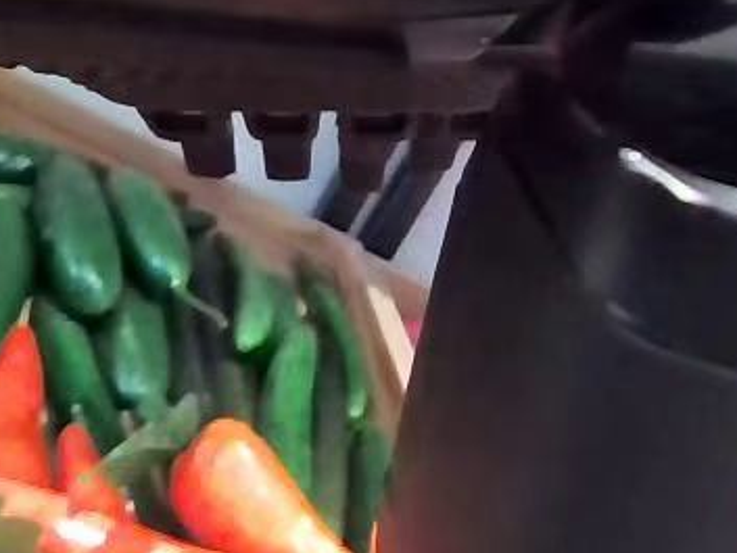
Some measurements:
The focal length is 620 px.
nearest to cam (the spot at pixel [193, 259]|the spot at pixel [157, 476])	The spot at pixel [157, 476].
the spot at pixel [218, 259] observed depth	42.3 centimeters.
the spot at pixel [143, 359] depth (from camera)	31.6 centimeters.
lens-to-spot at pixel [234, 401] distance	33.0 centimeters.
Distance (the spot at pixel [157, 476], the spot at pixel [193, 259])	17.1 centimeters.
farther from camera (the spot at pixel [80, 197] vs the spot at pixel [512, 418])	The spot at pixel [80, 197].
